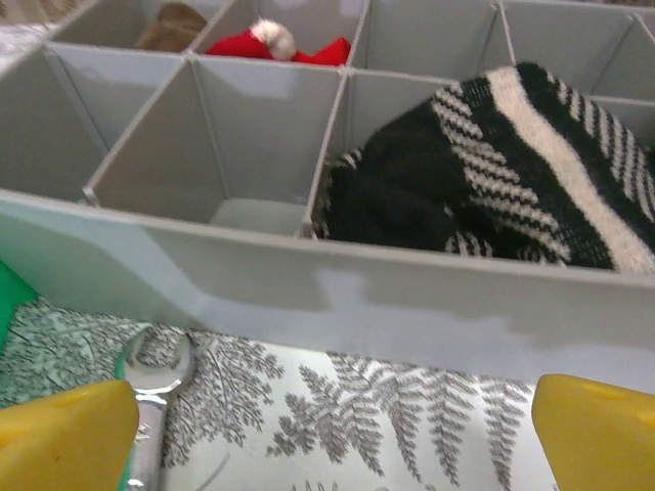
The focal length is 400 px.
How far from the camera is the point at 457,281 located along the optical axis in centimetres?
9.8

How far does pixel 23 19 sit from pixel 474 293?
1.554 feet

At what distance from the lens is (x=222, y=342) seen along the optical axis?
16.5cm

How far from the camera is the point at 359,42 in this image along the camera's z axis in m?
0.17

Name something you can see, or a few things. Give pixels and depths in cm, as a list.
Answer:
- silver wrench (155, 384): 15.1 cm
- black-and-white striped cloth (512, 165): 10.9 cm
- grey divided tray (338, 281): 10.8 cm

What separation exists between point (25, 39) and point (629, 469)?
0.44 metres

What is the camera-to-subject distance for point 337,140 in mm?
136

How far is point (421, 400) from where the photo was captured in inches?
5.96

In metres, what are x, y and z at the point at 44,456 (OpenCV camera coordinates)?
(-0.047, 0.035, 0.066)

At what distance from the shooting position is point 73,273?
0.14m

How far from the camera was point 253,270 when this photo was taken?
111mm

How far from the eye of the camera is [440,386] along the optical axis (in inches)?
6.09

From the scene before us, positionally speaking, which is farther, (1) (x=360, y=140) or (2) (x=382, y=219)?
(1) (x=360, y=140)

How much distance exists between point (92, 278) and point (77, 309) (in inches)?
1.72

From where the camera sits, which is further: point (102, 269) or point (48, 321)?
point (48, 321)

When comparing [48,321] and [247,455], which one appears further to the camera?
[48,321]

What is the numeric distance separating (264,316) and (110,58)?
4.63 inches

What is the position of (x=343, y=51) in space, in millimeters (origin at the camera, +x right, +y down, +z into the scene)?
(6, -95, 194)
